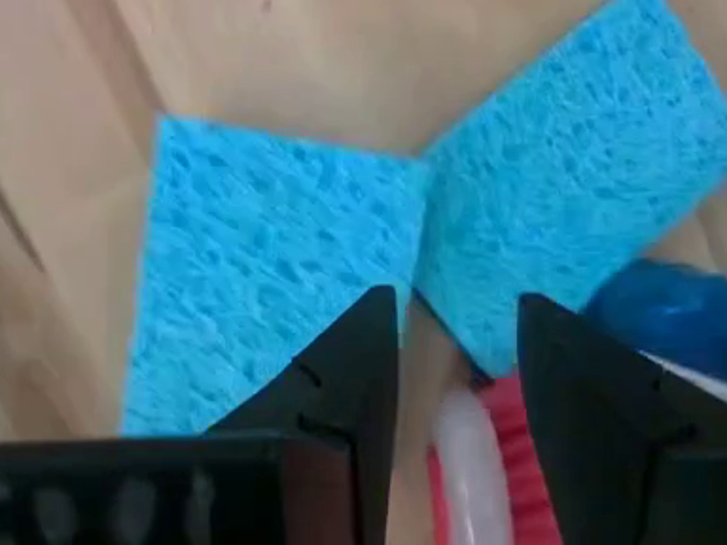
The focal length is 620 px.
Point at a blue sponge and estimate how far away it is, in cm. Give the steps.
Location: (587, 156)
Edge pixels: (427, 296), (699, 58)
Size in the image = √((699 − 427)² + (296 − 58)²) = 361 px
Actual size ≈ 10.2 cm
Depth = focal length × actual size ÷ size in the image = 620 × 10.2 ÷ 361 = 17.5 cm
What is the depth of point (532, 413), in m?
0.096
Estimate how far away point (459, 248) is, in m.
0.164
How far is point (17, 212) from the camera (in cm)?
14.8
